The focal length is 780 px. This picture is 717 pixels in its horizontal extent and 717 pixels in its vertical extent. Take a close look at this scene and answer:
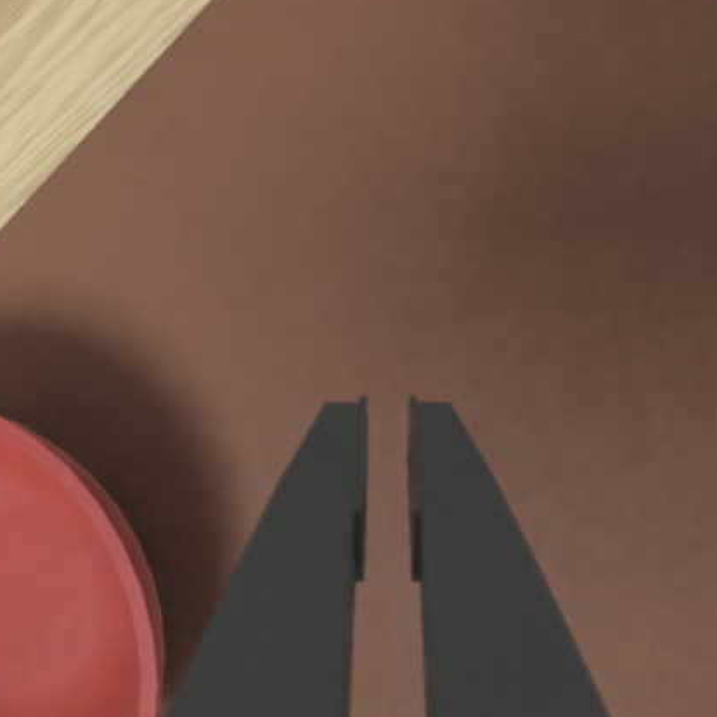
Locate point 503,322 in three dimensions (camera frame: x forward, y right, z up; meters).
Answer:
(0.141, 0.026, 0.006)

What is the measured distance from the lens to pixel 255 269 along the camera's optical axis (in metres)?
0.154

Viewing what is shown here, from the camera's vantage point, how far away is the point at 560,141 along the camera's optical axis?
13.6cm

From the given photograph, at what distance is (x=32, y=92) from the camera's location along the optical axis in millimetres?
166

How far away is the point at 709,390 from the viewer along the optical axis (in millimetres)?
132

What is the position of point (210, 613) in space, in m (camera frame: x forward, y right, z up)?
(0.161, -0.030, -0.052)

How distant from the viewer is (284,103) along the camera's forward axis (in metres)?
0.150

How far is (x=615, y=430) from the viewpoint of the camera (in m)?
0.136

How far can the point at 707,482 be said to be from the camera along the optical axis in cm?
13.3

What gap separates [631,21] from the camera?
0.432ft

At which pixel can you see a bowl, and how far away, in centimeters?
[16, 634], 17.0 centimeters
